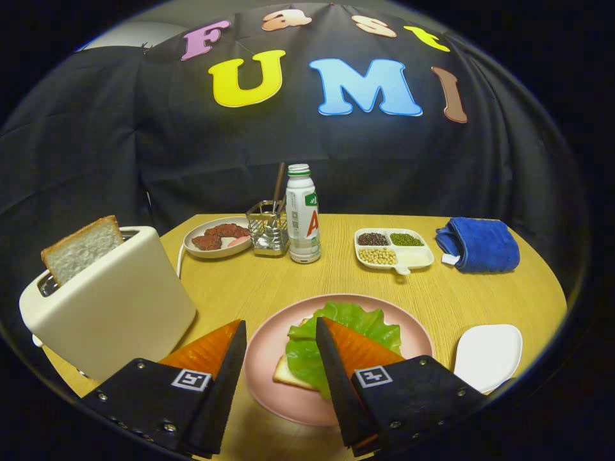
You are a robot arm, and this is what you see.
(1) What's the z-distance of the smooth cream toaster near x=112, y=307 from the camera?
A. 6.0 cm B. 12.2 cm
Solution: B
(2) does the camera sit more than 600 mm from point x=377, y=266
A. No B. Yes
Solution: A
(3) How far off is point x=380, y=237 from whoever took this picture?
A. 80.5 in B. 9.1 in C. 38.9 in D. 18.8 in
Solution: D
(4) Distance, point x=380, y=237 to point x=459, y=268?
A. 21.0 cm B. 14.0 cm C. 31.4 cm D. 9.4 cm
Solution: A
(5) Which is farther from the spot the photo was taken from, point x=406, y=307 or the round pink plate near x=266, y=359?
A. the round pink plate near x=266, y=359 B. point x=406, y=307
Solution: B
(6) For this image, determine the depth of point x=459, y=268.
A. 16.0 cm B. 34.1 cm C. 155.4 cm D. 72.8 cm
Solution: B
